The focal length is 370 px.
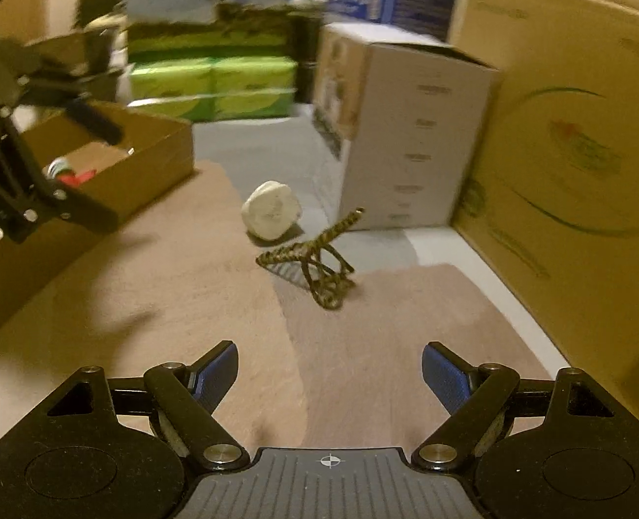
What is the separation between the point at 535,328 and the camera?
0.281 m

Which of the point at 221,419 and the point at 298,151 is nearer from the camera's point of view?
the point at 221,419

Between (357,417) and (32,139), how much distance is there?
49.3cm

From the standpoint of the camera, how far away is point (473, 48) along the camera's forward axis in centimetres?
30.4

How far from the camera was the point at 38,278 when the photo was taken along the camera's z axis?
0.243 meters

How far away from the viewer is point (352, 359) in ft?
0.802

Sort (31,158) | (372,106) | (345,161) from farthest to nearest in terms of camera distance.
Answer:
(345,161) > (372,106) > (31,158)

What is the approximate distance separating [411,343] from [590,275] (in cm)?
15.3

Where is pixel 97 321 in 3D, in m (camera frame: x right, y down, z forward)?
(-0.166, 0.046, 0.235)

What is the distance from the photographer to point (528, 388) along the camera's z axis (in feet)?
0.255

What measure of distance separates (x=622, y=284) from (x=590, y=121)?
0.401 ft

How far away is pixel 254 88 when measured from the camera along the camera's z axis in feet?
1.728

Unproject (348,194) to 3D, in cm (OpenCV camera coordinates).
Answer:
(2.6, -5.9, 33.0)

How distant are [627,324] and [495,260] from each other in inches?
6.00

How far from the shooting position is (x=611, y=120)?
0.606ft

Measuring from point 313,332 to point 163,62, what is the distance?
50.1cm

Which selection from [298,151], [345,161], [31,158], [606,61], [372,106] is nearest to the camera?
[31,158]

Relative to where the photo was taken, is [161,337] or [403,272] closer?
[161,337]

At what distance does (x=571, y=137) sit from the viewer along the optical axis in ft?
0.734

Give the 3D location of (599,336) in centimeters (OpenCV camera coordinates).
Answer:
(21.8, 6.1, 22.1)

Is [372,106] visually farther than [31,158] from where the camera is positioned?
Yes

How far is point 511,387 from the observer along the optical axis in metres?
0.077

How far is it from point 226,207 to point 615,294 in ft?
1.181
